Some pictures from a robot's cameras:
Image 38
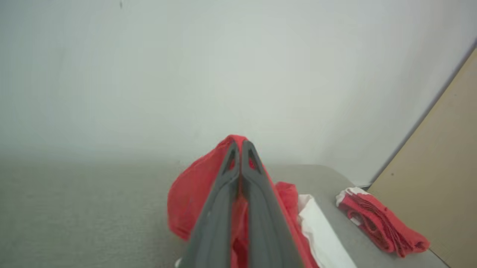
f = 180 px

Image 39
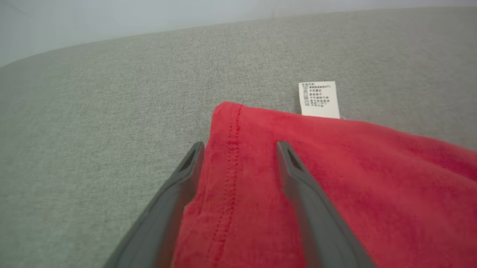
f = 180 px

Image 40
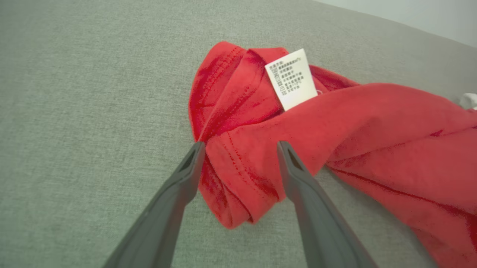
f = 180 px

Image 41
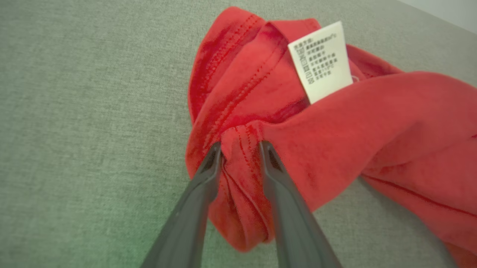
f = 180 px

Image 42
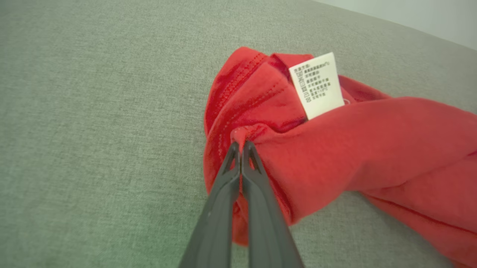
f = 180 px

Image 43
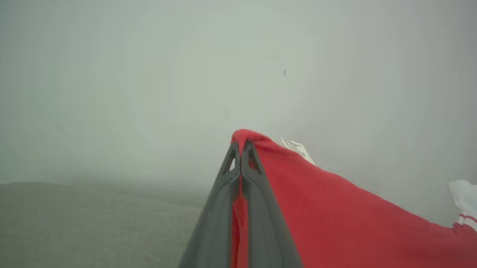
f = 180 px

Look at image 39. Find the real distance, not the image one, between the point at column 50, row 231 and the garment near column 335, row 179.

Taking depth into account, the point at column 50, row 231 and the garment near column 335, row 179 are 17.1 centimeters apart.

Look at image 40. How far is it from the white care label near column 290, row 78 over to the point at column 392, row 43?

In the real scene, the white care label near column 290, row 78 and the point at column 392, row 43 are separated by 26.8 centimeters, point to point.

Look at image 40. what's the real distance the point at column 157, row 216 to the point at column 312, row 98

distance from the point at column 157, row 216 to the point at column 312, row 98 is roughly 11.3 centimeters

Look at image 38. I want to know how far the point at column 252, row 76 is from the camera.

The range from the camera to the point at column 252, row 76 is 46.0 centimeters.

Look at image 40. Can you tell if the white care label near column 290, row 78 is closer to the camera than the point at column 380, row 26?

yep

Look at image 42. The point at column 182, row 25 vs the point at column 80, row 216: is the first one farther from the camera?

yep

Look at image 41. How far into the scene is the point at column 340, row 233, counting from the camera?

Along the camera's viewing axis, the point at column 340, row 233 is 10.8 centimeters out.

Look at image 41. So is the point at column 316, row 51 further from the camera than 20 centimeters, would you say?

nope

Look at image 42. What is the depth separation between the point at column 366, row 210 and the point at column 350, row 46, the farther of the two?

The additional distance from the camera to the point at column 350, row 46, beyond the point at column 366, row 210, is 9.1 centimeters.

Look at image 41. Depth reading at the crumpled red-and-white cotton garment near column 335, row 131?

In camera coordinates, the crumpled red-and-white cotton garment near column 335, row 131 has a depth of 9.9 centimeters.

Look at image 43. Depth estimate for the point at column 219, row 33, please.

The estimated depth of the point at column 219, row 33 from the camera is 30.6 centimeters.

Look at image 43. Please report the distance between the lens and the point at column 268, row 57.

Looking through the camera, the point at column 268, row 57 is about 32.8 centimeters away.

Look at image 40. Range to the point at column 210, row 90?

The point at column 210, row 90 lies at roughly 13.6 centimeters from the camera.

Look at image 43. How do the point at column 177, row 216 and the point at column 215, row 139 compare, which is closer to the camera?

When the point at column 177, row 216 and the point at column 215, row 139 are compared by distance to the camera, the closer is the point at column 177, row 216.

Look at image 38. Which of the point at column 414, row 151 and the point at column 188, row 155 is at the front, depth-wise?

In the depth comparison of the point at column 414, row 151 and the point at column 188, row 155, the closer one is the point at column 188, row 155.

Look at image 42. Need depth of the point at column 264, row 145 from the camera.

From where the picture was taken, the point at column 264, row 145 is about 11.0 centimeters away.

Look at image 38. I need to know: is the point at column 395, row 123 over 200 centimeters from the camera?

nope

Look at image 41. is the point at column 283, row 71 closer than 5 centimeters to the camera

nope

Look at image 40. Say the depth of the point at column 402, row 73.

The point at column 402, row 73 sits 22.1 centimeters from the camera.

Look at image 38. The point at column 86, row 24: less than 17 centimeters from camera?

nope

